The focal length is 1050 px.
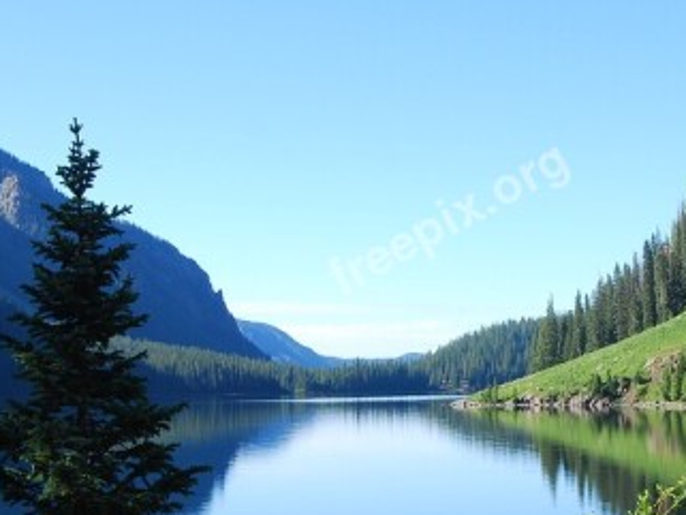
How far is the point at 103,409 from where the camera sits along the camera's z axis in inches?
719

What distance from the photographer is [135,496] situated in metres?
17.5

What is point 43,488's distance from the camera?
1771cm

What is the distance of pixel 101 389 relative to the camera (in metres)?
18.3

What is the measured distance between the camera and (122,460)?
18.2 meters

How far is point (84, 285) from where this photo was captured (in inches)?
726

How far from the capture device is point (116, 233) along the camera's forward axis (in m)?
20.9

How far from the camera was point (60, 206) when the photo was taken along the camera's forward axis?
1875 centimetres

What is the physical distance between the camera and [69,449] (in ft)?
58.2

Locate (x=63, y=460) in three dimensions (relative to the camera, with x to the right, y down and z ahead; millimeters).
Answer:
(-4341, 3236, 17433)

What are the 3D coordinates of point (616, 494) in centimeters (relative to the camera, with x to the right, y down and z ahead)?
(2000, 1739, 7435)
